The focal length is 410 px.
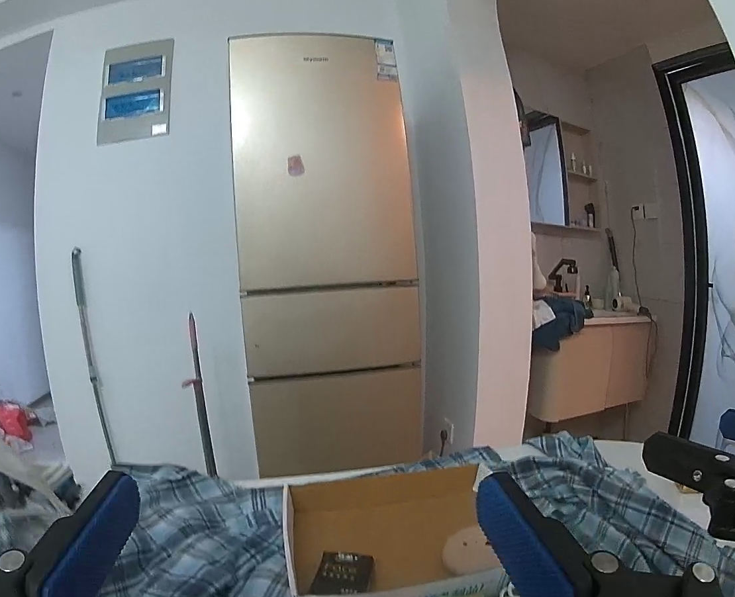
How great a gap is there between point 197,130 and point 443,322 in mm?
1286

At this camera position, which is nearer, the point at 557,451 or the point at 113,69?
the point at 557,451

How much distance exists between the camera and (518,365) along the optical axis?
1428 millimetres

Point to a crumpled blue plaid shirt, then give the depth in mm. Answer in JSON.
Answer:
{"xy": [203, 579], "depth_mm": 259}

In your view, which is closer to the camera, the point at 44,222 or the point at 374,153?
the point at 374,153

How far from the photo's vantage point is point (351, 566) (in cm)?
29.6

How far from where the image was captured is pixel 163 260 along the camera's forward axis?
1.480 meters

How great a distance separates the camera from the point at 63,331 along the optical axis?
1.364 metres

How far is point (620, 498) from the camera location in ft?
1.151

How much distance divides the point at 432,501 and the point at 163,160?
158.6 cm

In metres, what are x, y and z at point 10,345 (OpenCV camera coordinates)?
(-2.872, 0.275, 2.347)

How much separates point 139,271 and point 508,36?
218.8 centimetres

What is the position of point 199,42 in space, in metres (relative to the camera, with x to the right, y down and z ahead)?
(-0.686, -1.187, 1.456)

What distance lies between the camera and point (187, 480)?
42.9cm

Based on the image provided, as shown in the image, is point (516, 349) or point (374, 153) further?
point (516, 349)

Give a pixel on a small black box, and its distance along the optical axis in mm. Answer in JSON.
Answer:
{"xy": [342, 571], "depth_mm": 288}

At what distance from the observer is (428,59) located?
1.514 metres

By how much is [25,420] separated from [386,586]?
304.2 cm

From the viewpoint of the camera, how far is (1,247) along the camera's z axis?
2300mm

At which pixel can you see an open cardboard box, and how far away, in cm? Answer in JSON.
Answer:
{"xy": [375, 505], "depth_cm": 42.7}
